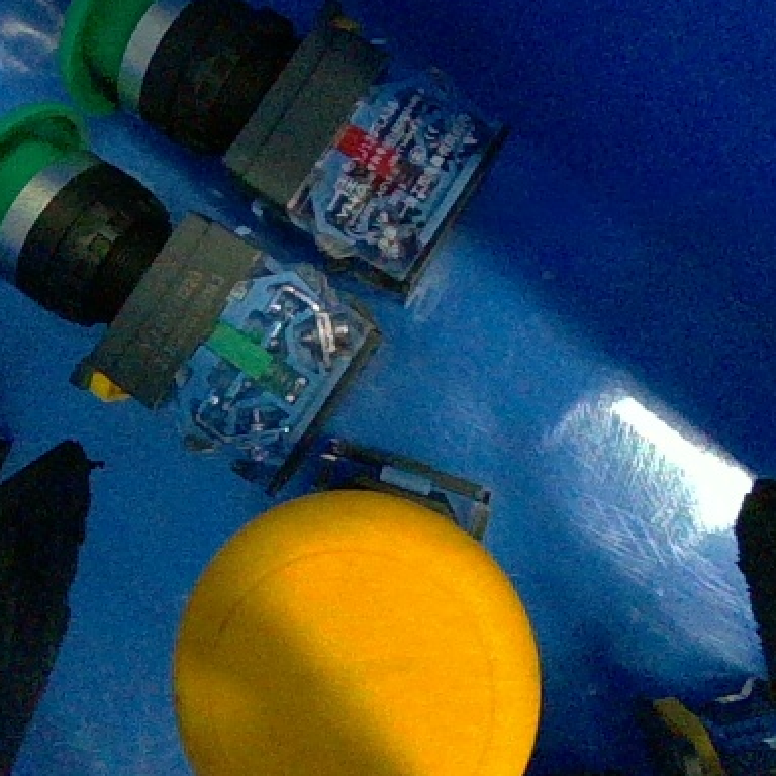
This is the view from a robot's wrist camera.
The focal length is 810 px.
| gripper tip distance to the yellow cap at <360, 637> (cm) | 2.6 |
